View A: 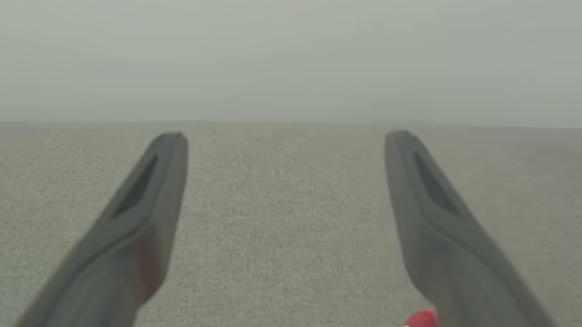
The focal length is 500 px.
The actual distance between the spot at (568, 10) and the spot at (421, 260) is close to 31.0 in.
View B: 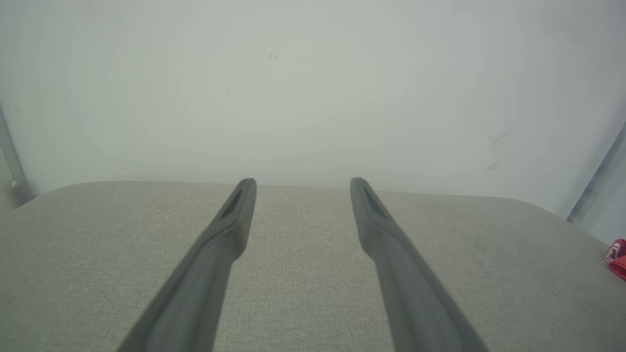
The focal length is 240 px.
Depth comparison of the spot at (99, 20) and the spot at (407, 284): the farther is the spot at (99, 20).
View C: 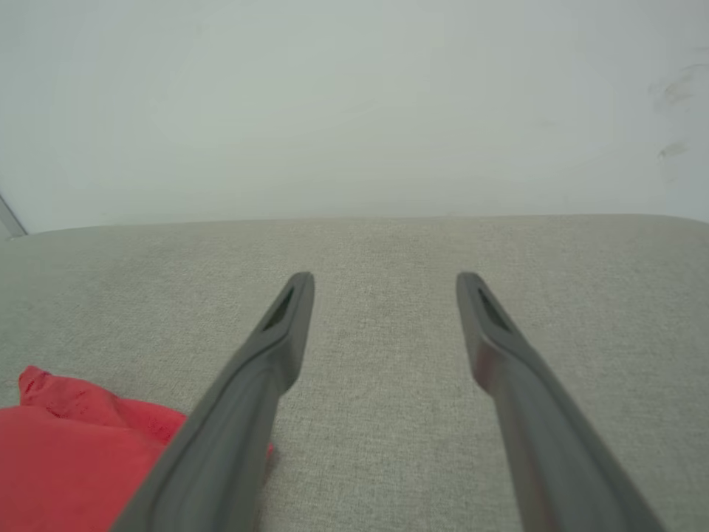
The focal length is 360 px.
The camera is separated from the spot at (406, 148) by 24.5 in.
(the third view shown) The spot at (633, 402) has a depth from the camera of 8.5 in.
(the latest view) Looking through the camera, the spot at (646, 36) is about 18.0 in away.
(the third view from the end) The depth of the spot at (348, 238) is 13.8 in.
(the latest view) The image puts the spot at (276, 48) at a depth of 22.8 in.
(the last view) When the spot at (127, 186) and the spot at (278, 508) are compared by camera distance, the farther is the spot at (127, 186).
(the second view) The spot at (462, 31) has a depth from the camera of 24.4 in.
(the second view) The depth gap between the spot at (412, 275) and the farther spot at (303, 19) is 19.7 in.
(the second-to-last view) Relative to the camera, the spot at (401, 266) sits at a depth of 2.6 in.
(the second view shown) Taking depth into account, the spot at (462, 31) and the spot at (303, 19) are 16.5 in apart.
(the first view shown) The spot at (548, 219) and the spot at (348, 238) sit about 6.5 in from each other.
